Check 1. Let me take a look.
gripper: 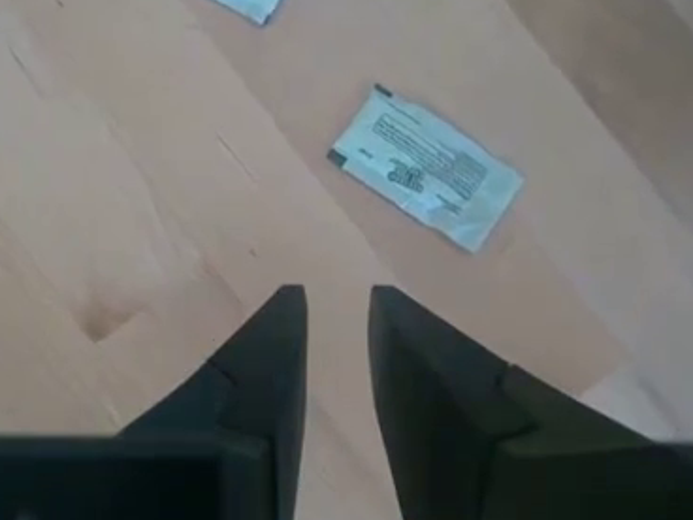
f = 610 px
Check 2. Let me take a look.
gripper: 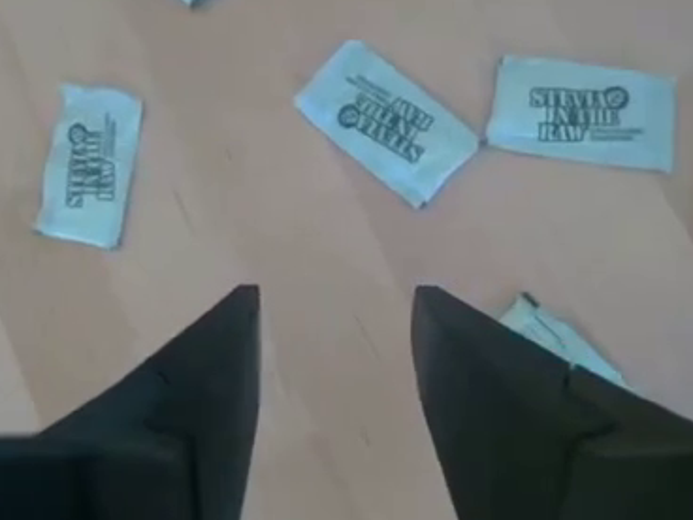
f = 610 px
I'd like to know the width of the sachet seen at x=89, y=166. approximately 3.5 cm
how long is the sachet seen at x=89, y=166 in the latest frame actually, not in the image approximately 6.0 cm
